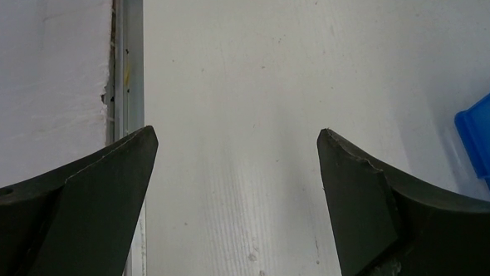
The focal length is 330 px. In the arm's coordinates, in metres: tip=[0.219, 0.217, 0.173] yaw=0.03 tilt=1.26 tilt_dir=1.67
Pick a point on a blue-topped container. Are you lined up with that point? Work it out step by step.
Blue-topped container: at (487, 125)
Spot straight below the gripper: (277, 179)
Offset right in the picture ≈ 0.158 m
Offset up in the picture ≈ 0.029 m
Picture right, in the arm's axes = (cos(yaw), sin(yaw)) = (cos(0.03), sin(0.03)) = (1.000, 0.030)
Picture up, in the arm's axes = (-sin(yaw), cos(yaw)) = (-0.030, 1.000)
Move = offset right × picture right + offset up × picture up = 0.158 × (1.000, 0.030) + 0.029 × (-0.030, 1.000) = (0.157, 0.034) m
New position = tip + move = (0.219, 0.217) + (0.157, 0.034) = (0.376, 0.251) m
Distance to move = √(0.157² + 0.034²) = 0.161 m
Lined up (within 0.02 m)? 0.161 ≥ 0.02, so no
